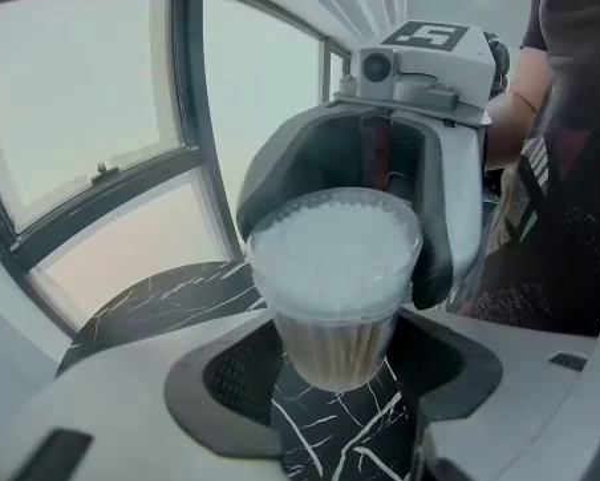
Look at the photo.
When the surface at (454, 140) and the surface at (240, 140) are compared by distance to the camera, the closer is the surface at (454, 140).
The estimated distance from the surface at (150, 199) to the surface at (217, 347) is 98 centimeters.
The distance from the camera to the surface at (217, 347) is 8 centimeters.
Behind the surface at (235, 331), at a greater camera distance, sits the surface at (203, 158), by 80 centimeters.
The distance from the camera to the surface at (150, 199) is 80 centimeters.
